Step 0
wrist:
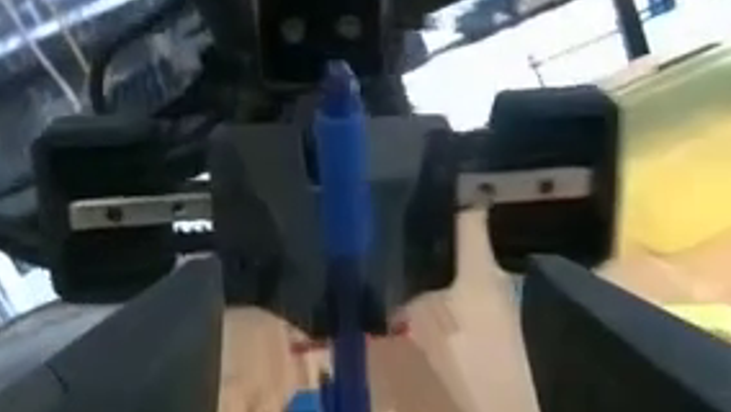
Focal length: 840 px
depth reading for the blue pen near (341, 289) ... 20.4cm
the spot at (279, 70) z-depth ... 27.5cm
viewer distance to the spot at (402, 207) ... 24.1cm
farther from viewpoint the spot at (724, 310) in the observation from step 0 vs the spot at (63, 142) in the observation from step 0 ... The spot at (724, 310) in the observation from step 0
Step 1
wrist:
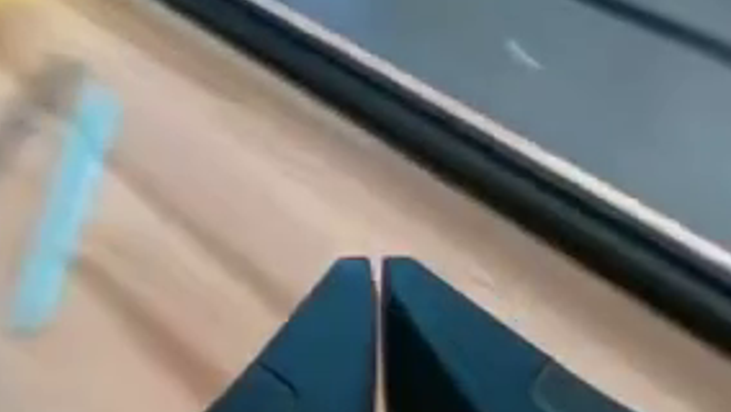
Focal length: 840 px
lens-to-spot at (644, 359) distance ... 30.2cm
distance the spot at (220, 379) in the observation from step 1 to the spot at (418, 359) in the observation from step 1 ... 23.2cm
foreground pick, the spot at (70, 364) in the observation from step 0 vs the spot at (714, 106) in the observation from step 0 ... The spot at (70, 364) in the observation from step 0
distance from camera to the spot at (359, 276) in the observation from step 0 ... 20.3cm
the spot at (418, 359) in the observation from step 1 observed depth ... 8.3cm
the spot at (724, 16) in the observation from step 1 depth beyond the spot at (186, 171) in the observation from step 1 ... 151.1cm
